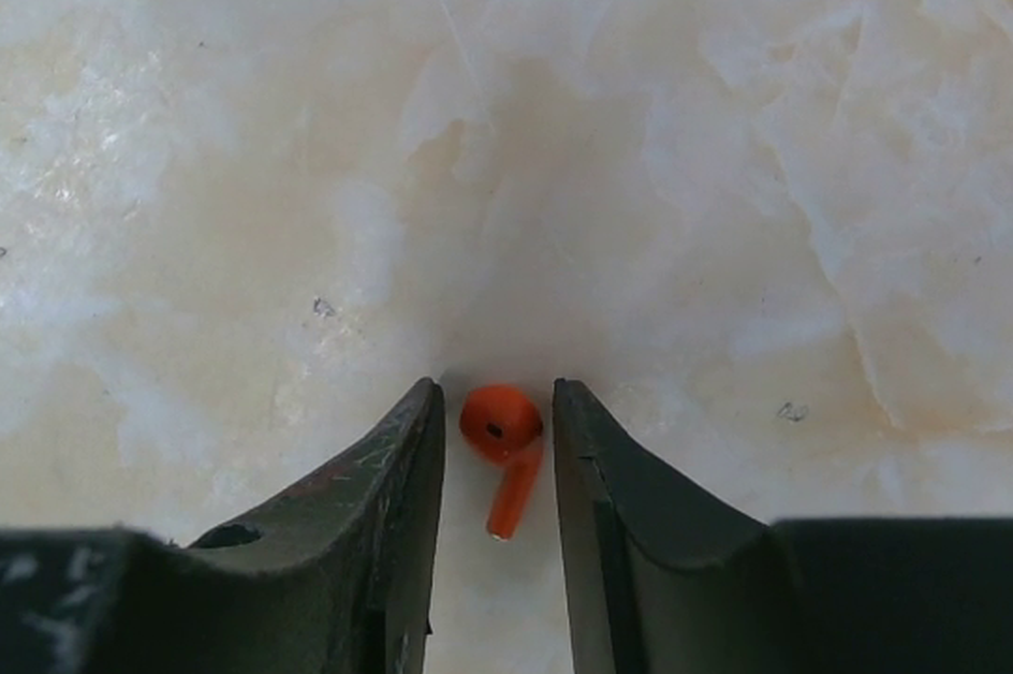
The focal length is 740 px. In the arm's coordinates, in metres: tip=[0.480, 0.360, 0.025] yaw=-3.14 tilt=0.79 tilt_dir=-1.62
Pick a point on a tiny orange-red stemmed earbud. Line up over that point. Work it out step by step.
Tiny orange-red stemmed earbud: at (502, 437)
Spot straight below the gripper: (503, 390)
Gap right in the image ≈ 0.000 m
Gap up in the image ≈ -0.009 m
Image right, in the arm's axes = (cos(yaw), sin(yaw)) = (cos(-3.14), sin(-3.14)) = (-1.000, -0.002)
Image up, in the arm's axes = (-sin(yaw), cos(yaw)) = (0.002, -1.000)
Move = gap right · image right + gap up · image up = 0.000 · (-1.000, -0.002) + (-0.009) · (0.002, -1.000) = (0.000, 0.009) m
Goal = tip + move = (0.480, 0.360) + (0.000, 0.009) = (0.480, 0.369) m
Length of the move = √(0.000² + 0.009²) = 0.009 m
Lined up already (within 0.02 m)? 0.009 < 0.02, so yes
